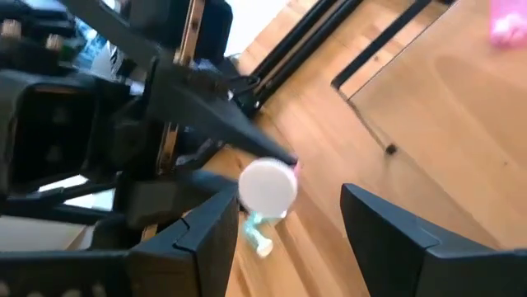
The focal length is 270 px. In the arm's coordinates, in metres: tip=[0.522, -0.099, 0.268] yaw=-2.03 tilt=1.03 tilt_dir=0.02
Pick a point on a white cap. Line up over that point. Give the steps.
White cap: pixel (268, 184)
Spot straight below the gripper: (385, 238)
Error right in the picture ≈ -0.018 m
Error up in the picture ≈ 0.010 m
Picture right, in the arm's axes = (cos(yaw), sin(yaw)) = (cos(-2.03), sin(-2.03)) = (-0.443, -0.896)
Picture up, in the arm's axes = (-sin(yaw), cos(yaw)) = (0.896, -0.443)
Move = error right * picture right + error up * picture up = -0.018 * (-0.443, -0.896) + 0.010 * (0.896, -0.443) = (0.017, 0.012) m
Goal = tip + move = (0.522, -0.099) + (0.017, 0.012) = (0.539, -0.087) m
Distance to move = sqrt(0.017^2 + 0.012^2) = 0.021 m
Lined up already (within 0.02 m)? 0.021 >= 0.02, so no
